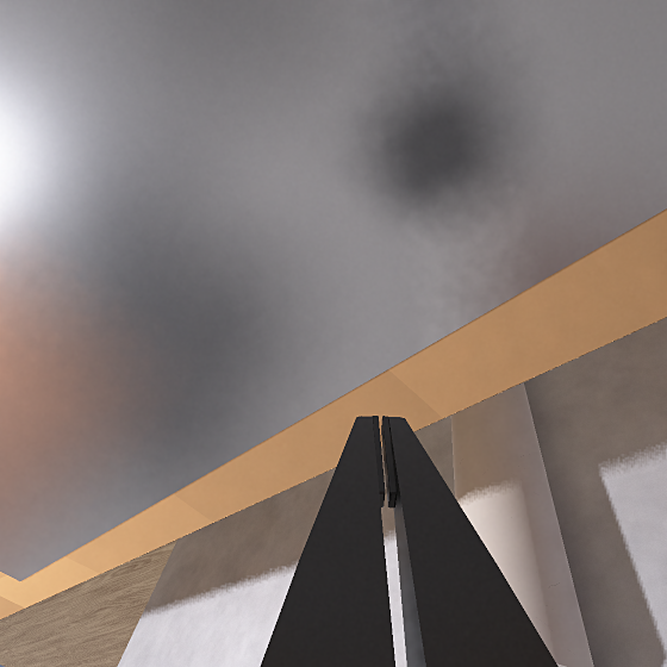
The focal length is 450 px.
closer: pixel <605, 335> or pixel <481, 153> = pixel <481, 153>
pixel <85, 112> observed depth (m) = 0.150
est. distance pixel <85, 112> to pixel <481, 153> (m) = 0.131
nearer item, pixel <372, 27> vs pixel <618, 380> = pixel <372, 27>
